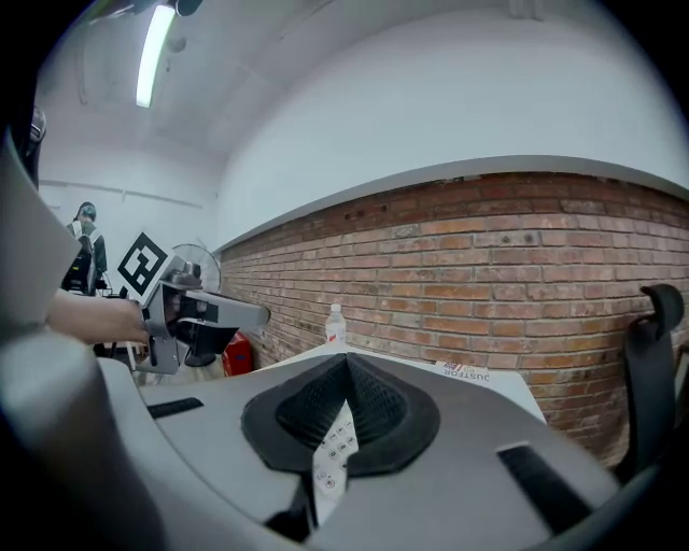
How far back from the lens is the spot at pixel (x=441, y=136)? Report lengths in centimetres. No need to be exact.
approximately 40 centimetres
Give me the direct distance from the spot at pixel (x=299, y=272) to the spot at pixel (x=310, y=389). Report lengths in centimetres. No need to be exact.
approximately 94 centimetres
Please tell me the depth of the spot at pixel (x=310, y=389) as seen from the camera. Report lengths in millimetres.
approximately 70 millimetres
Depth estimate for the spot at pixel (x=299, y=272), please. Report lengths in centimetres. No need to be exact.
approximately 97 centimetres
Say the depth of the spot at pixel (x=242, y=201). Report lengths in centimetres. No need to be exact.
approximately 132 centimetres
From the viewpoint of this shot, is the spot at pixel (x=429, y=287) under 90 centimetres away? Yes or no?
yes
